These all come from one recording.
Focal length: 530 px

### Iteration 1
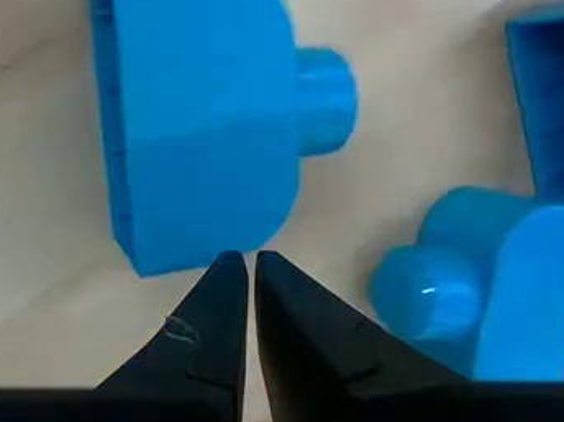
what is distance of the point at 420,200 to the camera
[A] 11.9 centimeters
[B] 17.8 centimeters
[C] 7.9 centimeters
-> [B] 17.8 centimeters
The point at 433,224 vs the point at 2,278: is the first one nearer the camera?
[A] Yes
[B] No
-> [B] No
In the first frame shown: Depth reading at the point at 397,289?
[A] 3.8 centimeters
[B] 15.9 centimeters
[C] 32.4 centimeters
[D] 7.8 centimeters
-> [B] 15.9 centimeters
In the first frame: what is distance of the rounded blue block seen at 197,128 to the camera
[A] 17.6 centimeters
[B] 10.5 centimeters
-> [B] 10.5 centimeters

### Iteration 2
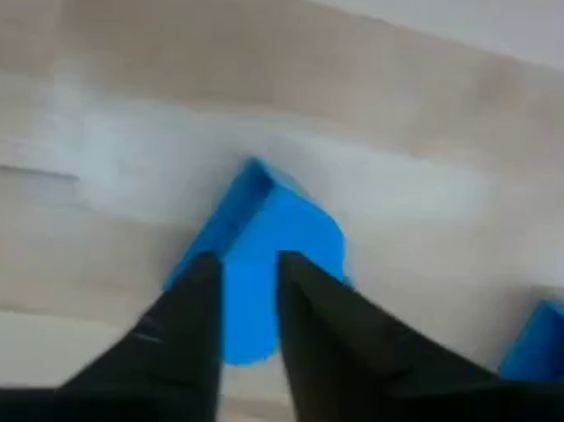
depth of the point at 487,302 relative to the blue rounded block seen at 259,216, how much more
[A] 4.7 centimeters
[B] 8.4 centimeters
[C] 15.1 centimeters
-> [B] 8.4 centimeters
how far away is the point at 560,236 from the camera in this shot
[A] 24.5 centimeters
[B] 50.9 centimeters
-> [A] 24.5 centimeters

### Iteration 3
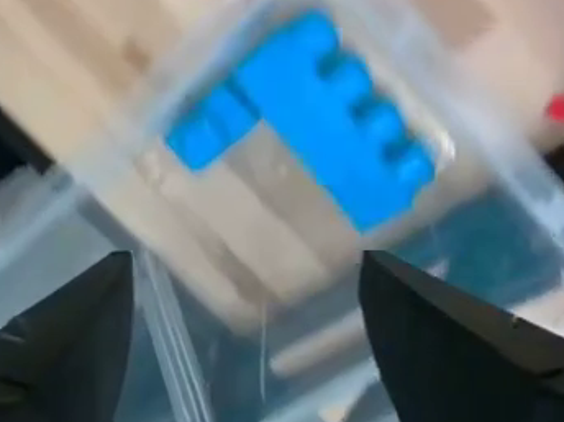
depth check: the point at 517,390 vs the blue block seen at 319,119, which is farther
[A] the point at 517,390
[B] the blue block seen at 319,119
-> [B] the blue block seen at 319,119
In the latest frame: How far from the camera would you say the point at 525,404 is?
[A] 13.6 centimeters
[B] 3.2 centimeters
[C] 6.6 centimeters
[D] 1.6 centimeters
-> [C] 6.6 centimeters

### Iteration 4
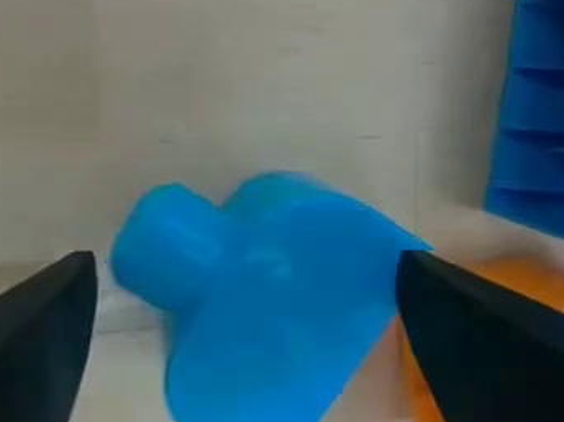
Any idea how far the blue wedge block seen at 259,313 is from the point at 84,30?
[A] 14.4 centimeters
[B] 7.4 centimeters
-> [B] 7.4 centimeters

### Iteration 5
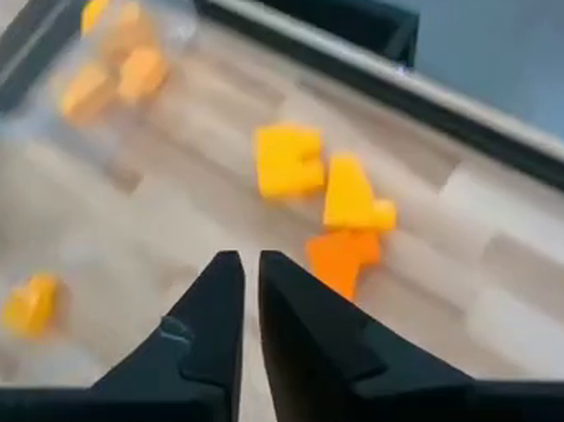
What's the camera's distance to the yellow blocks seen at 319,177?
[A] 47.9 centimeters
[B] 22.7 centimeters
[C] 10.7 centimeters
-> [A] 47.9 centimeters
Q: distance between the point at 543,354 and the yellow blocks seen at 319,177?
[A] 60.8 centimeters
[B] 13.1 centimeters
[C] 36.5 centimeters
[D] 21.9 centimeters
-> [D] 21.9 centimeters
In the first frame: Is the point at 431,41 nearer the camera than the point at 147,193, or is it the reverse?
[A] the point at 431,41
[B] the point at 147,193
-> [B] the point at 147,193
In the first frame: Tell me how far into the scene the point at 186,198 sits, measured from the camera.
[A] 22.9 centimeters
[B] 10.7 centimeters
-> [B] 10.7 centimeters
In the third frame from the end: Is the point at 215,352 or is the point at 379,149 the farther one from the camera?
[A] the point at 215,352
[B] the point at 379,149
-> [A] the point at 215,352
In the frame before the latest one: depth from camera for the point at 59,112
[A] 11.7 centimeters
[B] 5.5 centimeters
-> [A] 11.7 centimeters
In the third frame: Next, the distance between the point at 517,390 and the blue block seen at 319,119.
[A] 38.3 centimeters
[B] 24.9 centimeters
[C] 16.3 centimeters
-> [B] 24.9 centimeters
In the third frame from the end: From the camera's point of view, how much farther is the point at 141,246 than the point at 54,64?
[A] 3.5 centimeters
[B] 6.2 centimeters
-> [B] 6.2 centimeters
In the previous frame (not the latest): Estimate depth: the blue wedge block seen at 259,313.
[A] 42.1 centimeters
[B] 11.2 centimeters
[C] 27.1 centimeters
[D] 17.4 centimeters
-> [B] 11.2 centimeters
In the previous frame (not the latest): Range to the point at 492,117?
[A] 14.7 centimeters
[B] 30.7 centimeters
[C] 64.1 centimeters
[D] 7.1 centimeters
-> [A] 14.7 centimeters
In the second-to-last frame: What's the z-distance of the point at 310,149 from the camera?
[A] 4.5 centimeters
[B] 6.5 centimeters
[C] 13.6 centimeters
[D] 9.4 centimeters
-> [C] 13.6 centimeters
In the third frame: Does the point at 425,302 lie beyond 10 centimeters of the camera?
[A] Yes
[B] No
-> [B] No
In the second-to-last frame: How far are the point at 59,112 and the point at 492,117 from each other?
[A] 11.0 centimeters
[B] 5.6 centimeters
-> [A] 11.0 centimeters
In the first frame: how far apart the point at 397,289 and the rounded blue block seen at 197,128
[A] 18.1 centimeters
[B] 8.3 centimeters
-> [B] 8.3 centimeters
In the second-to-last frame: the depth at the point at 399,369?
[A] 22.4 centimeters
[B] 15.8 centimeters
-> [B] 15.8 centimeters
